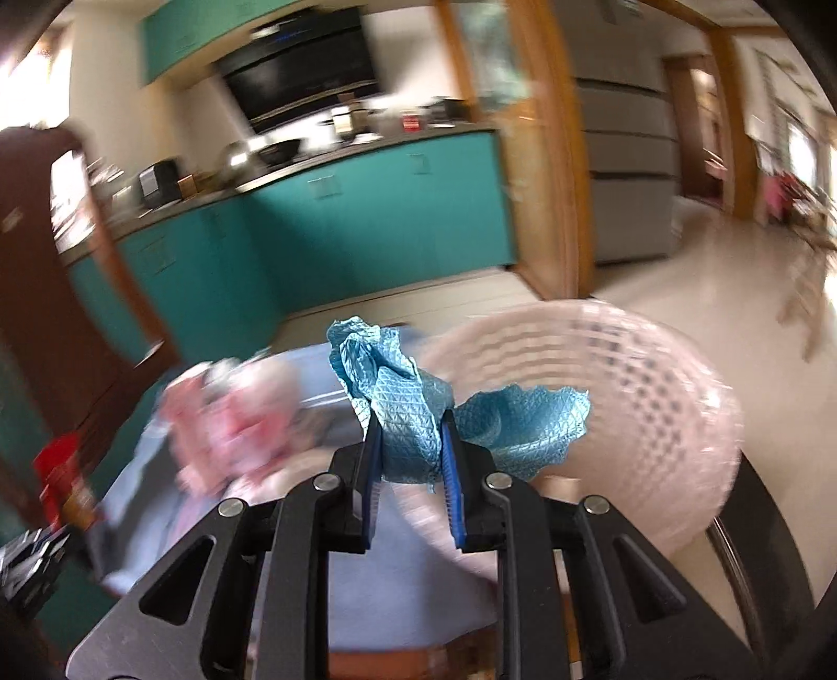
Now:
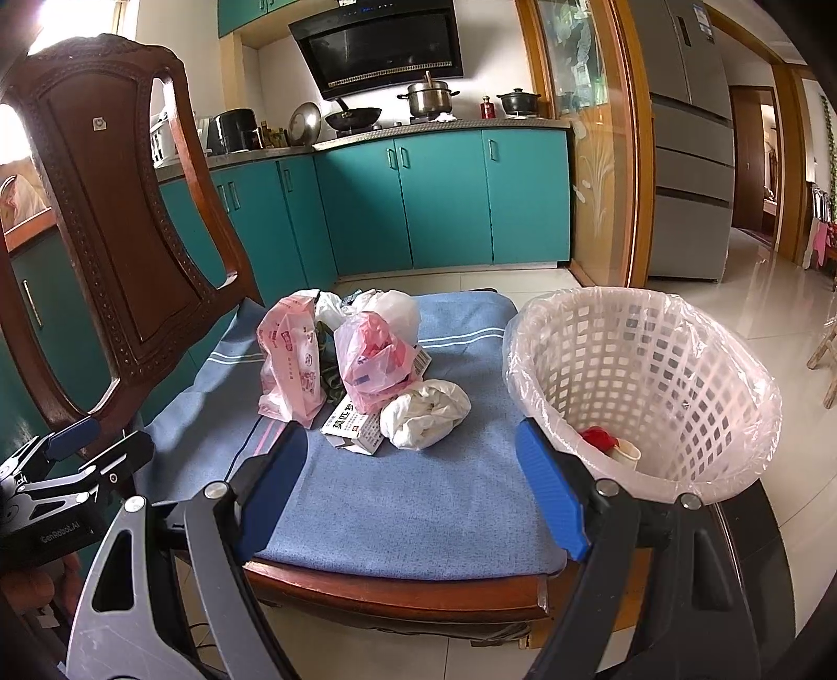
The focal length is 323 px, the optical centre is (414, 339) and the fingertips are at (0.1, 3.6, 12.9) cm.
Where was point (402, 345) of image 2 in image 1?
[275, 417]
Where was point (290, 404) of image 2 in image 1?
[201, 478]
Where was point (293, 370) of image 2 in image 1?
[197, 446]
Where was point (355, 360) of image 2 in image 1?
[227, 440]
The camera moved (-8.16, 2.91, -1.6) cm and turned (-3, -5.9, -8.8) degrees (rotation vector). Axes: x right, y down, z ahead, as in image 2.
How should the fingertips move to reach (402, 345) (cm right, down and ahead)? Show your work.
Match in image 1: (275, 417)
Lens distortion: too large to triangulate
Estimated depth ≈ 23.9 cm
Right of the camera = (x - centre x) * depth / focal length = (402 - 414) * 23.9 / 323 = -0.9 cm
Down from the camera = (y - centre y) * depth / focal length = (345 - 339) * 23.9 / 323 = 0.4 cm
From the fingertips = (right, down, depth) - fingertips = (-0.9, 0.4, 23.9) - (0.1, 3.6, 12.9) = (-1.0, -3.2, 11.0) cm
Would the fingertips close on that exact spot? no
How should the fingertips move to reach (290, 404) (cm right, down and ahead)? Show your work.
Match in image 1: (201, 478)
Lens distortion: too large to triangulate
Estimated depth ≈ 27.9 cm
Right of the camera ≈ -11.5 cm
Down from the camera ≈ 5.9 cm
From the fingertips = (right, down, depth) - fingertips = (-11.5, 5.9, 27.9) - (0.1, 3.6, 12.9) = (-11.6, 2.3, 15.0) cm
Would the fingertips close on that exact spot? no
